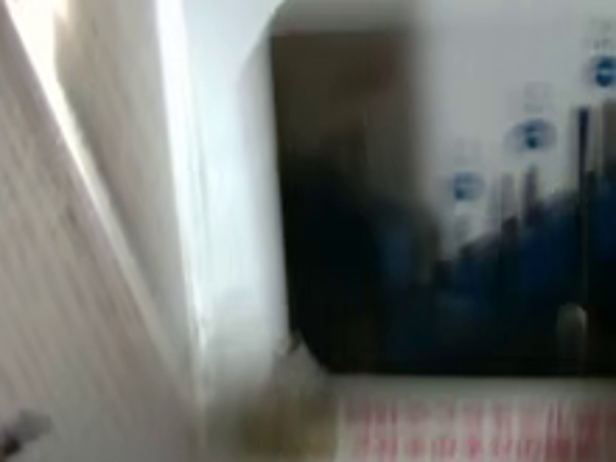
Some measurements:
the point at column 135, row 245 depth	6.8 inches
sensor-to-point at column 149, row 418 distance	7.1 inches
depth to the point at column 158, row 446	7.1 inches
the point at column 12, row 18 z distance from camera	6.6 inches
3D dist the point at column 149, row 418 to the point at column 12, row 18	3.0 inches
